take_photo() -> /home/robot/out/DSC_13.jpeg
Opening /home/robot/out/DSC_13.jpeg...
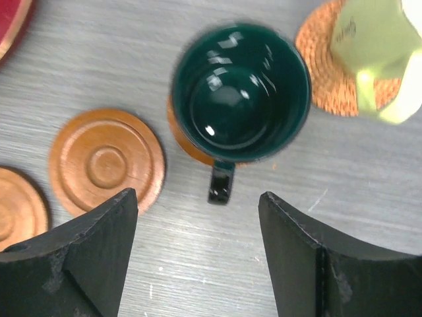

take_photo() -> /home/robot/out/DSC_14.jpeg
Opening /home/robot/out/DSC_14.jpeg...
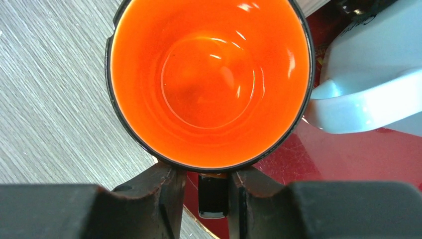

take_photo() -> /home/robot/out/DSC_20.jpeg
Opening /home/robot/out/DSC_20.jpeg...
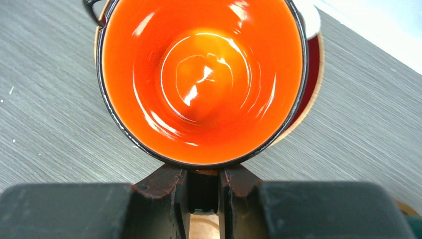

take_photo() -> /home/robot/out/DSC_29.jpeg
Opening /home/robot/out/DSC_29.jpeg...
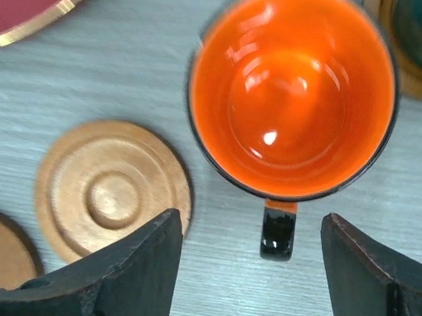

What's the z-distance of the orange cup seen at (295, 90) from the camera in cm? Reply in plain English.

From where the picture was taken, the orange cup seen at (295, 90) is about 21.4 cm away.

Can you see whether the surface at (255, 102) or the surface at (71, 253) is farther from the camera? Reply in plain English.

Of the pair the surface at (255, 102) and the surface at (71, 253), the one farther out is the surface at (71, 253).

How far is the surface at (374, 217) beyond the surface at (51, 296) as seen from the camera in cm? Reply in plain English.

The additional distance from the camera to the surface at (374, 217), beyond the surface at (51, 296), is 16.4 cm.

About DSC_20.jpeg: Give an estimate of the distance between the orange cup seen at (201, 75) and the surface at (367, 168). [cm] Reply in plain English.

The segment joining the orange cup seen at (201, 75) and the surface at (367, 168) has a length of 29.7 cm.

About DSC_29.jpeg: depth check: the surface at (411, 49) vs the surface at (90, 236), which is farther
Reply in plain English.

Out of the surface at (411, 49) and the surface at (90, 236), the one further from the camera is the surface at (90, 236).

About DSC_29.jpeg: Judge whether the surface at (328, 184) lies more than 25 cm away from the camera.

Nope

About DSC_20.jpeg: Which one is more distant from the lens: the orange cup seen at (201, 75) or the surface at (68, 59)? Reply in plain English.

When the orange cup seen at (201, 75) and the surface at (68, 59) are compared by camera distance, the farther is the surface at (68, 59).

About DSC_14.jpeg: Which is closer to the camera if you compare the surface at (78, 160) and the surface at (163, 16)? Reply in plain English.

From the camera's viewpoint, the closer of the surface at (78, 160) and the surface at (163, 16) is the surface at (163, 16).

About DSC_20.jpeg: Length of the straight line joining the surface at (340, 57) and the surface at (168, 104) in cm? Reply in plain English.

The real-world distance between the surface at (340, 57) and the surface at (168, 104) is approximately 31.1 cm.

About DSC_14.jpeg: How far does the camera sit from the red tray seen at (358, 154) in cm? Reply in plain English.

The estimated depth of the red tray seen at (358, 154) from the camera is 18.6 cm.

